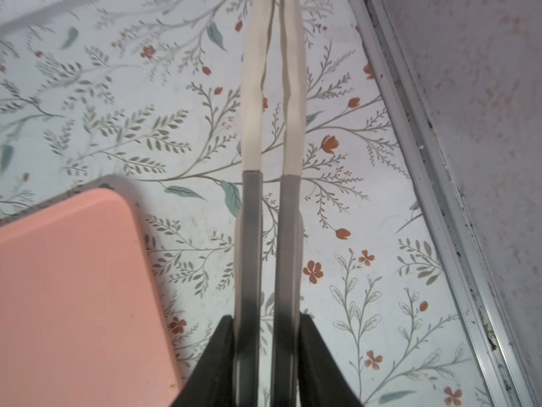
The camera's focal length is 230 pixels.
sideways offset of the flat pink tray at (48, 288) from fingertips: left by 202 mm
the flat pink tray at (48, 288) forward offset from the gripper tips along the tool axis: 94 mm
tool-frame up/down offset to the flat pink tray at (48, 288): down by 79 mm
